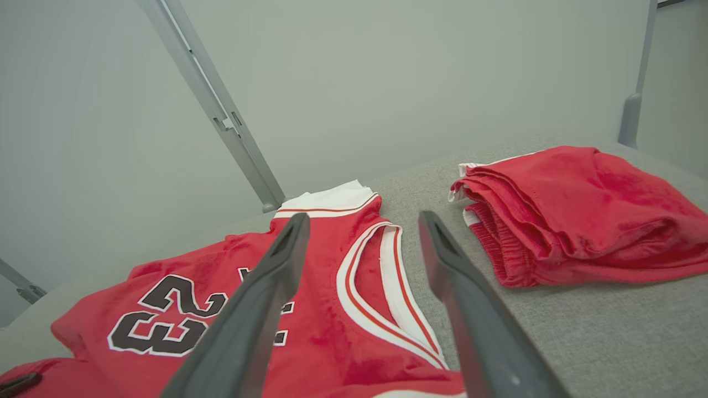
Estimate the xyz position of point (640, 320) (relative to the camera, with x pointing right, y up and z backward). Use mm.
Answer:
(183, -79, -163)

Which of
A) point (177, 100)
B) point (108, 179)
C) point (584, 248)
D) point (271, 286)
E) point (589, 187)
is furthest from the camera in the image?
point (108, 179)

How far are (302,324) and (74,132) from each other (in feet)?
2.782

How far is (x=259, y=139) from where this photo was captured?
0.693m

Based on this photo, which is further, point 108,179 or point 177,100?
point 108,179

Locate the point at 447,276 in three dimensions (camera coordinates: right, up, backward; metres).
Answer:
(0.029, -0.024, -0.083)

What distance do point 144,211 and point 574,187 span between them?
38.98 inches

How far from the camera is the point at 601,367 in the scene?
0.152m

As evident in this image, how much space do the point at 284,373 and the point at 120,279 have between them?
39.5 cm

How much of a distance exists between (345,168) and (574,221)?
0.582 meters

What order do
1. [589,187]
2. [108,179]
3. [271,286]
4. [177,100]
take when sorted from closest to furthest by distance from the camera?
[271,286], [589,187], [177,100], [108,179]

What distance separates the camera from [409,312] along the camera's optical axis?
0.217m

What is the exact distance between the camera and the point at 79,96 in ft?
2.057

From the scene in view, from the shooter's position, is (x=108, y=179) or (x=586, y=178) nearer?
(x=586, y=178)

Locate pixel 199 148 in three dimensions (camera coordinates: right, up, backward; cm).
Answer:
(-39.8, 12.8, -70.3)

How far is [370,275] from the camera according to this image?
0.842 ft

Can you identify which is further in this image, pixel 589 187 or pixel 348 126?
pixel 348 126

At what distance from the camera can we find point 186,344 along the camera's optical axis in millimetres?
226

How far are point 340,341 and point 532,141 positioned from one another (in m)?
0.388

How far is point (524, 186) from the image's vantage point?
0.210 meters

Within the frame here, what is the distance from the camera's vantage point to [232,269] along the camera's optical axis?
32.2cm

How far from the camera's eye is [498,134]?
693mm

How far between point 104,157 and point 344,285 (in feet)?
2.723
